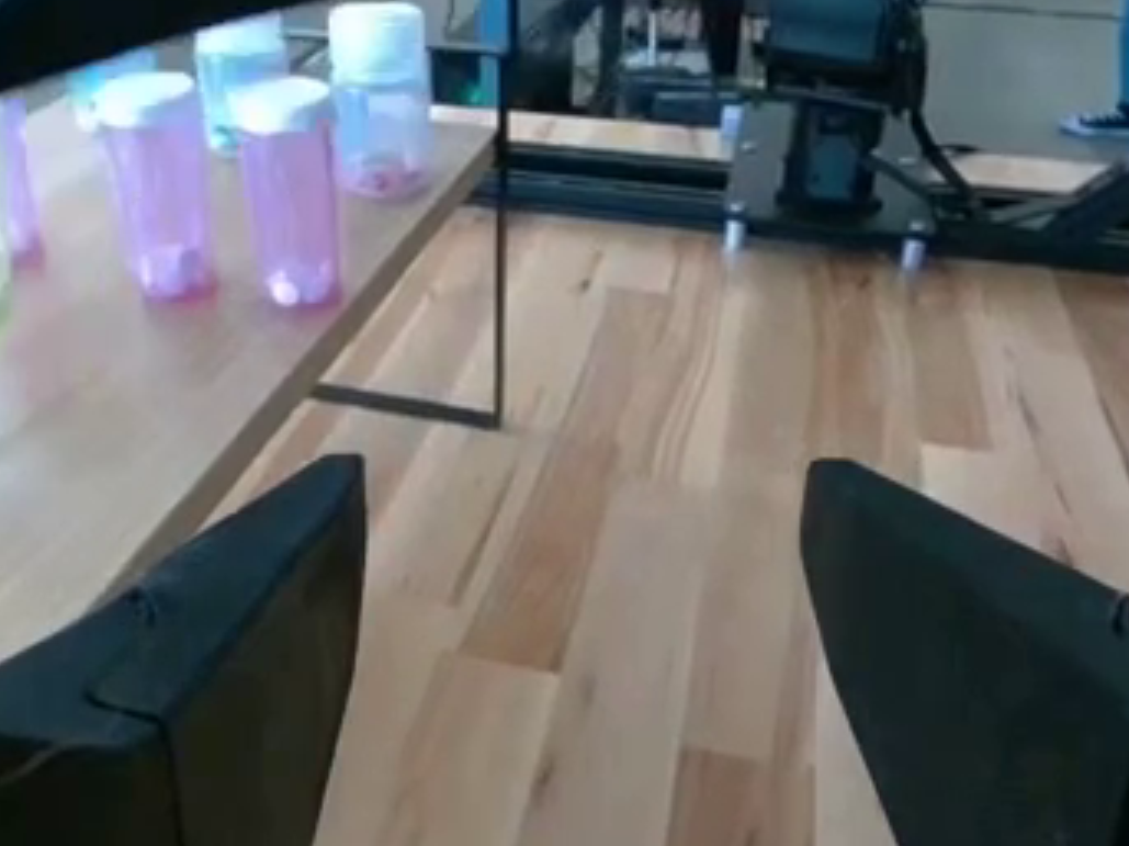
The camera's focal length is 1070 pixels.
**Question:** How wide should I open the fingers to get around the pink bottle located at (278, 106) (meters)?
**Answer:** 0.022 meters

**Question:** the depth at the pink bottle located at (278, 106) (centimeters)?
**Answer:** 27.2 centimeters

